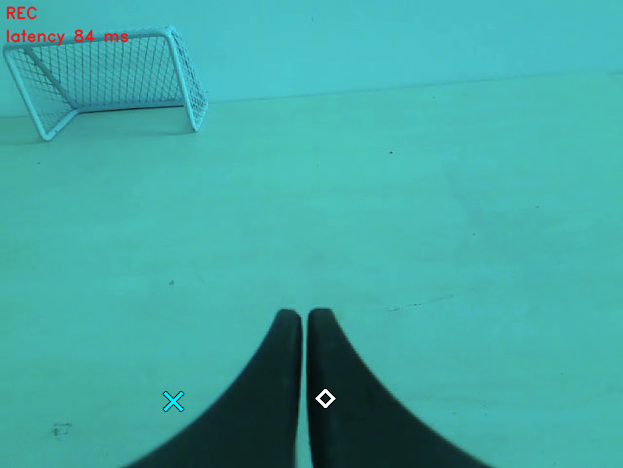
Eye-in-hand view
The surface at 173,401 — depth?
30.2 centimetres, roughly.
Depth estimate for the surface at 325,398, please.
Roughly 7.8 centimetres from the viewpoint.
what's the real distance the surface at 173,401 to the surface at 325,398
I get 25.6 centimetres.
